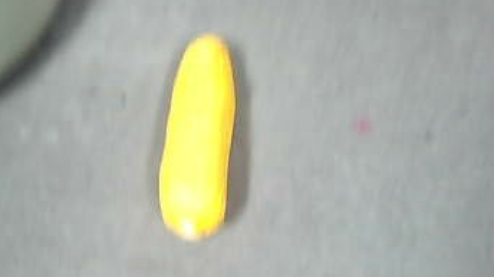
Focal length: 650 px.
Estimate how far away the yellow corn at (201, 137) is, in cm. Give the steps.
Actual span ≈ 3.8 cm
Opposite edges: (167, 134), (230, 140)
Apparent span = √((230 − 167)² + (140 − 134)²) = 63 px
Depth = focal length × actual span / apparent span = 650 × 3.8 / 63 = 39.2 cm
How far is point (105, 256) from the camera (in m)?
0.406
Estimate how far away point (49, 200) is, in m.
0.430
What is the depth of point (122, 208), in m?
0.414
